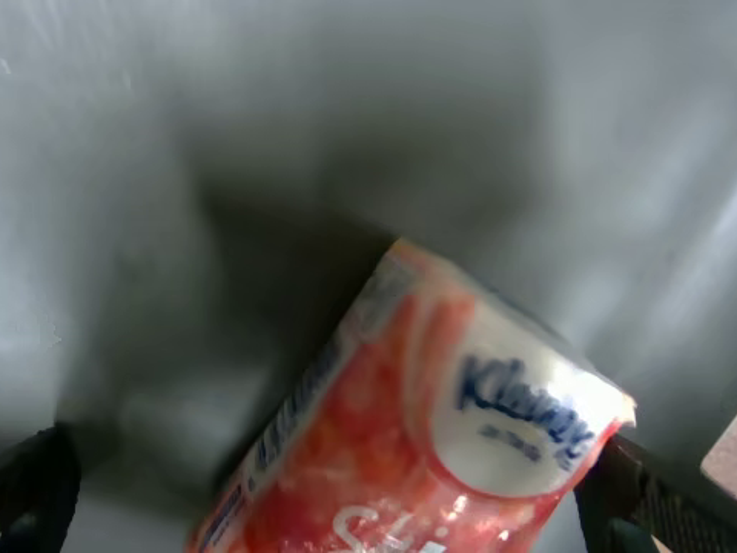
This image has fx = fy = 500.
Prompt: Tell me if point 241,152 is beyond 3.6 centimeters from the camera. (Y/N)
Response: Y

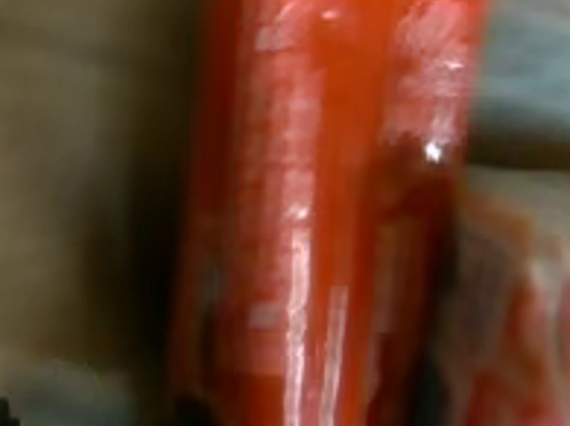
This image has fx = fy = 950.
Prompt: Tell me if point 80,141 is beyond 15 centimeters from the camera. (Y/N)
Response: N

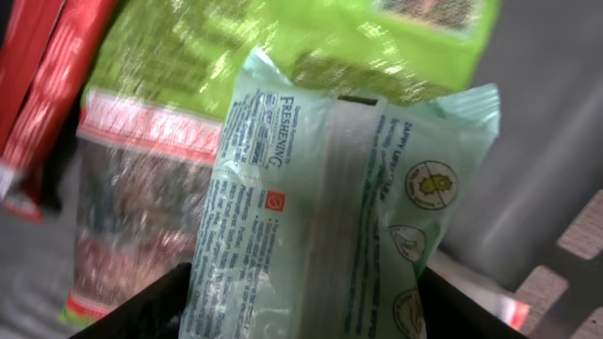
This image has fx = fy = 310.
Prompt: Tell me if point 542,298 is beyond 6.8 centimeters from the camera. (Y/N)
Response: Y

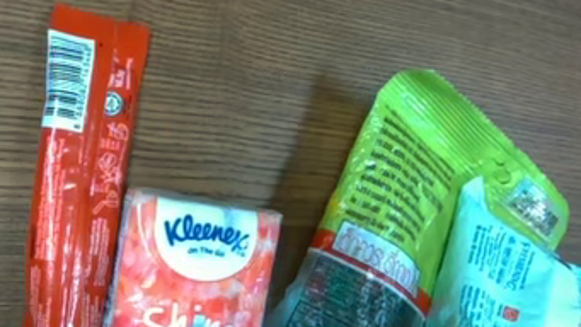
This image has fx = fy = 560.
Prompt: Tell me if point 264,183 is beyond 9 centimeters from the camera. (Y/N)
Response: Y

